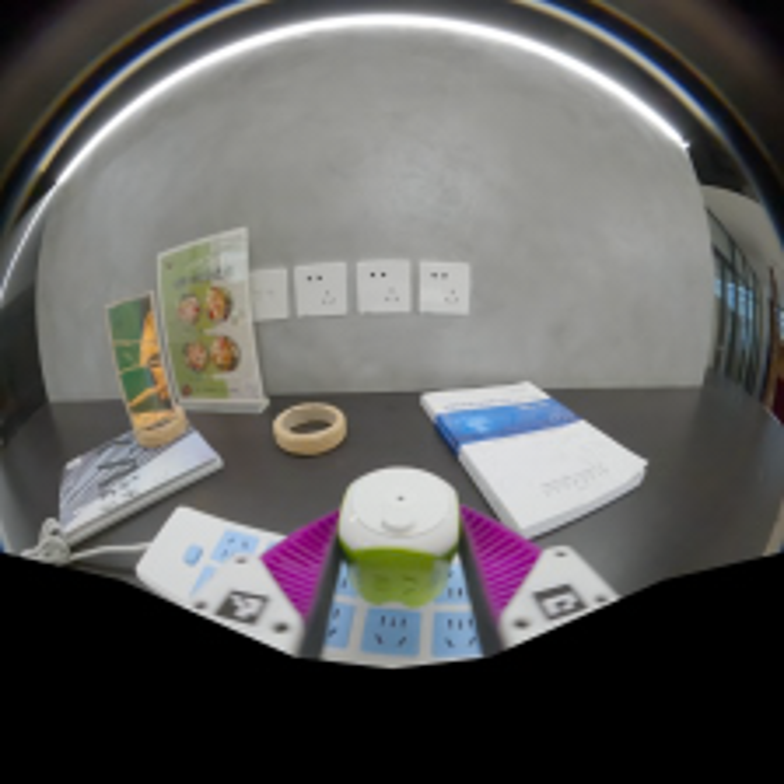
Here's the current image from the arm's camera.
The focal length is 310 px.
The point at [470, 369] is 4 cm above the table.
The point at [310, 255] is 25 cm above the table.
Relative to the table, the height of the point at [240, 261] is 25 cm.
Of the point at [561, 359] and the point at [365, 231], the point at [365, 231] is higher.
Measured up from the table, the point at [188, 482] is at 0 cm.
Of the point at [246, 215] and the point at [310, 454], the point at [310, 454] is lower.
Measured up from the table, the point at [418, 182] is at 37 cm.
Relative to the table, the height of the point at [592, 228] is 34 cm.
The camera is 22 cm above the table.
